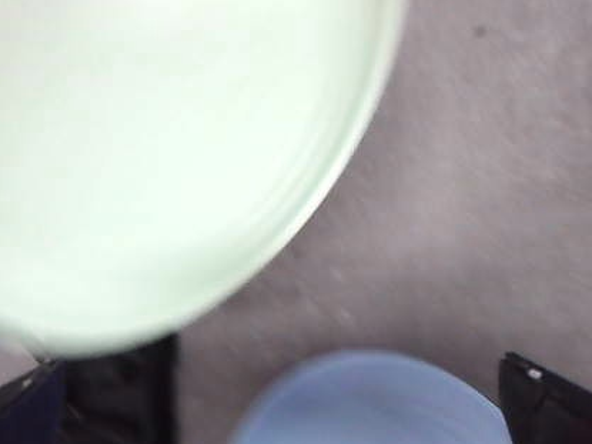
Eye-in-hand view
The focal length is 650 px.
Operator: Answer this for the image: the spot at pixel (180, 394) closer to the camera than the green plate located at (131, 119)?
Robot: No
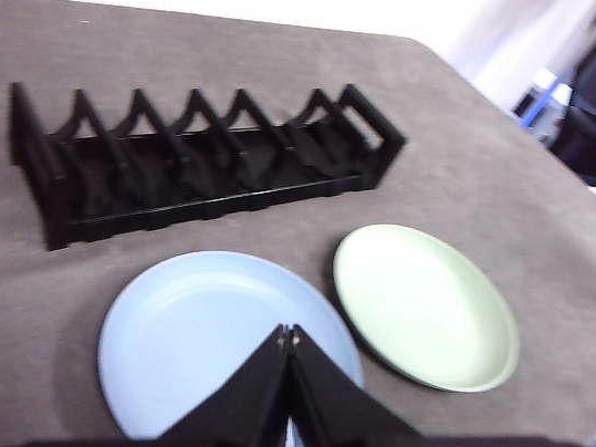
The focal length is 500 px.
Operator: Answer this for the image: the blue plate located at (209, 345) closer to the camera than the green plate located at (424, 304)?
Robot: Yes
